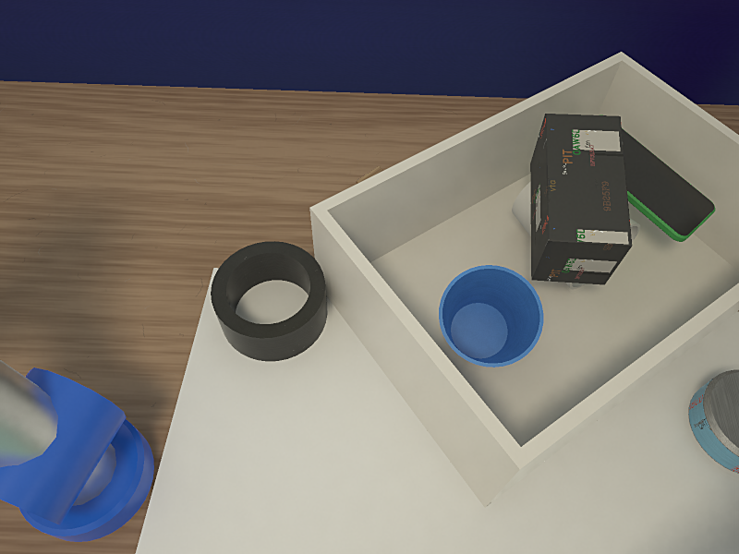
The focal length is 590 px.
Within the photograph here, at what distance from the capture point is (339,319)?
0.570 m

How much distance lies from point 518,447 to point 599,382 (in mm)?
190

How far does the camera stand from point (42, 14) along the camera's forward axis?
83.6cm

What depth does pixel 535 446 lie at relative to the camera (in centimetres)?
38.7

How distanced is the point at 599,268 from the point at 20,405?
42.8 centimetres

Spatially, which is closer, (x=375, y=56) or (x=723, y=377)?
(x=723, y=377)

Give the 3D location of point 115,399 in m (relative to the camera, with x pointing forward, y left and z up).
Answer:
(0.525, 0.228, -0.110)

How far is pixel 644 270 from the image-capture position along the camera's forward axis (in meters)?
0.605

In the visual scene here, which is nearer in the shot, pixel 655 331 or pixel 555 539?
pixel 555 539

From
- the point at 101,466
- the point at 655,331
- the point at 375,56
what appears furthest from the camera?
the point at 375,56

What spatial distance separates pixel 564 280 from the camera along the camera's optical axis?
0.508 metres

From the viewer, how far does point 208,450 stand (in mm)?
500

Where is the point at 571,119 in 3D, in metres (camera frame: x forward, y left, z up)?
(0.497, -0.171, 0.133)

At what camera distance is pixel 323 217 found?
486 millimetres

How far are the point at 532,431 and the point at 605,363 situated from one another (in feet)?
0.335

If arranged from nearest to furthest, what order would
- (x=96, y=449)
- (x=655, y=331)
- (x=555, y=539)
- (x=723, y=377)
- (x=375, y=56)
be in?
(x=96, y=449), (x=555, y=539), (x=723, y=377), (x=655, y=331), (x=375, y=56)

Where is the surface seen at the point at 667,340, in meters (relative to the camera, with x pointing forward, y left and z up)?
(0.431, -0.219, -0.047)

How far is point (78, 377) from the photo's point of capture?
21.07 inches

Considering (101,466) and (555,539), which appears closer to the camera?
(101,466)

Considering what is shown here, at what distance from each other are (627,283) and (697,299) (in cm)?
6.9

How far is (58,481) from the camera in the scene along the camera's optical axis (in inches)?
14.89

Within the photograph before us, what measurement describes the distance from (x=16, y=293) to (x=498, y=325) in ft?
1.551

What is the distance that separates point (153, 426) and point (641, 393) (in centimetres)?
43.8
